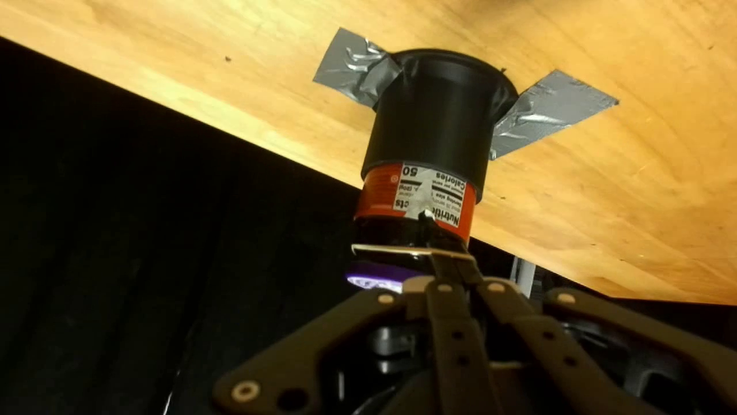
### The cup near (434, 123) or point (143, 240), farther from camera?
The farther one is point (143, 240).

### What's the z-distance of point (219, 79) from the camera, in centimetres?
It's roughly 34.3 centimetres from the lens.

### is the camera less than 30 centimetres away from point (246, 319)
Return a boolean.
false

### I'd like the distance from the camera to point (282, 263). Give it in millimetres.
728 millimetres or so.

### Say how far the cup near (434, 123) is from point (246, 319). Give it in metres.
roughly 0.547 metres

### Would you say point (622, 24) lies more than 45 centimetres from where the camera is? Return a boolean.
false

